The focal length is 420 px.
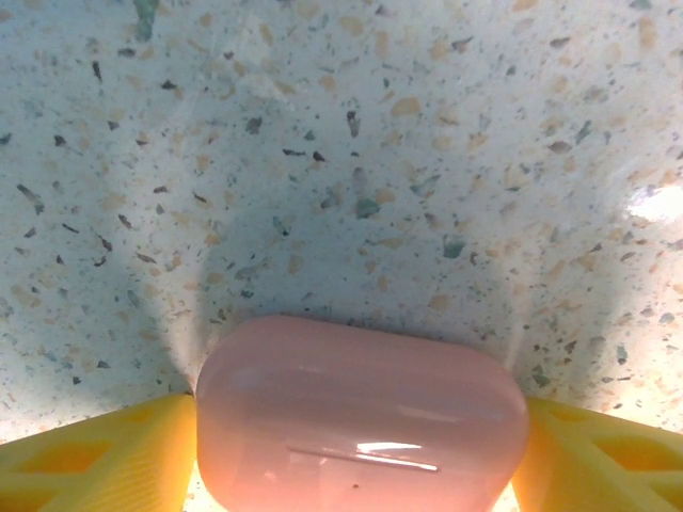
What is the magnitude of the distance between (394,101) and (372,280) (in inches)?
1.23

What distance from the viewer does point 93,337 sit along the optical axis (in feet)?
0.282

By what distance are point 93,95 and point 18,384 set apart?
0.069 meters

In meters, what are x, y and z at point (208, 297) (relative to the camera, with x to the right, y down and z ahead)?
(-0.026, 0.007, 0.081)

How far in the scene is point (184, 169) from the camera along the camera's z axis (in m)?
0.070

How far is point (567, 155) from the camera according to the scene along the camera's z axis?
0.067m

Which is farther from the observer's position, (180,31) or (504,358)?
(504,358)

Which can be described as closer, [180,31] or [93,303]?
[180,31]

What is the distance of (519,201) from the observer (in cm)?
7.1

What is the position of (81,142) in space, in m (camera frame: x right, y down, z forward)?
(-0.043, -0.020, 0.069)

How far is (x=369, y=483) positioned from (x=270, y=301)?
0.037 meters

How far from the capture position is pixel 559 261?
0.075m

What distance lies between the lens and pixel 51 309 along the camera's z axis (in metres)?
0.083

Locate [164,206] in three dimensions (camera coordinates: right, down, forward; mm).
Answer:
(-31, -9, 73)

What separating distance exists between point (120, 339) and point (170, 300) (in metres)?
0.016

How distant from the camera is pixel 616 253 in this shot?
0.074 m

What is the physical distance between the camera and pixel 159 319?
8.4 cm

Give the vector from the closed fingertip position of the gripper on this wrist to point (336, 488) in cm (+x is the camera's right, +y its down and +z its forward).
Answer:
(-0.2, 0.5, -2.0)

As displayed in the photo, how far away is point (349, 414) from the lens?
67 mm

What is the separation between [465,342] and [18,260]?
0.088m

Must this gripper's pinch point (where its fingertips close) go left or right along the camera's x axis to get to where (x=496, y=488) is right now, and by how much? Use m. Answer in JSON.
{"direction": "right", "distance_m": 0.026}

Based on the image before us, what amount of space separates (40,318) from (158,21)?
0.063 metres

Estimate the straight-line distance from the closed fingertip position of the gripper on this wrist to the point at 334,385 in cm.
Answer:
2.9
